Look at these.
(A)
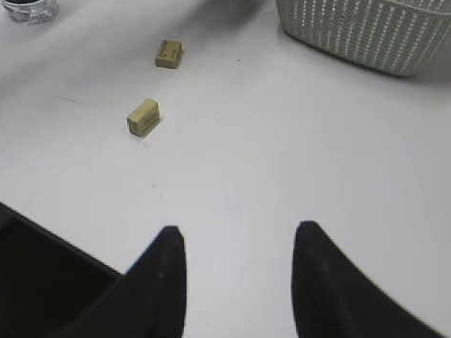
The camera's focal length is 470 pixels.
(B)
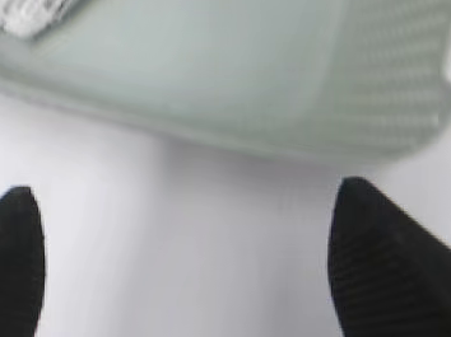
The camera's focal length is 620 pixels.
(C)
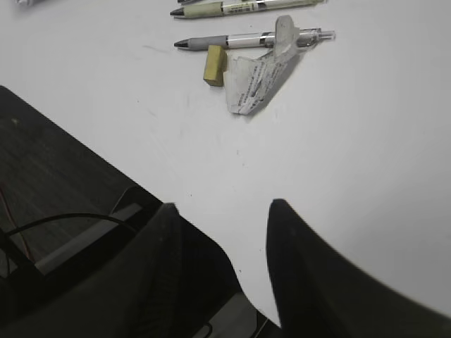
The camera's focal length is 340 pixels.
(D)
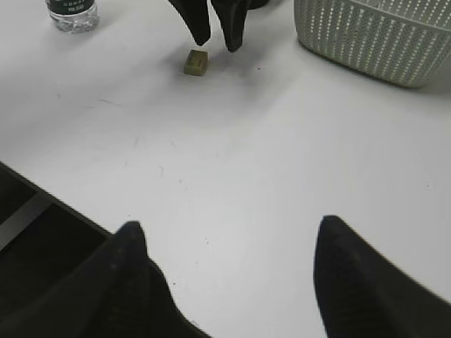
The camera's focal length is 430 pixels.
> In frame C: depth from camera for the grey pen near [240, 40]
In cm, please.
31.2
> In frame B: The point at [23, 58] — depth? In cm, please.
26.2
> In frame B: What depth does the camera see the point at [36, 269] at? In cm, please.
11.3
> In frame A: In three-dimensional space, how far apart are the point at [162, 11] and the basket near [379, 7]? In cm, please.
25.8
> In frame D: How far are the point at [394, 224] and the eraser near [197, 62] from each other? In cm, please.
28.1
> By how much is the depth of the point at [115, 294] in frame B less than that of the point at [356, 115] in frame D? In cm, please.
19.1
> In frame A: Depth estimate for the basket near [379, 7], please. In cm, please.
44.0
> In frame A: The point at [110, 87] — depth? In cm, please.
49.0
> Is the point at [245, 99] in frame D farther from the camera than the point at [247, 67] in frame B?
yep
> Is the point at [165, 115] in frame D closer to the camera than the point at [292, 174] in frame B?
nope
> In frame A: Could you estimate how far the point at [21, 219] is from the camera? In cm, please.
39.9
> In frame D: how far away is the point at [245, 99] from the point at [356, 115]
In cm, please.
12.4
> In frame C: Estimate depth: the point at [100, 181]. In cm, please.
122.3
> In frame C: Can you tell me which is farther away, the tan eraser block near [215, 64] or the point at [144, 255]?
tan eraser block near [215, 64]
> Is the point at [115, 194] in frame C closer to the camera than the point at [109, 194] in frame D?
nope
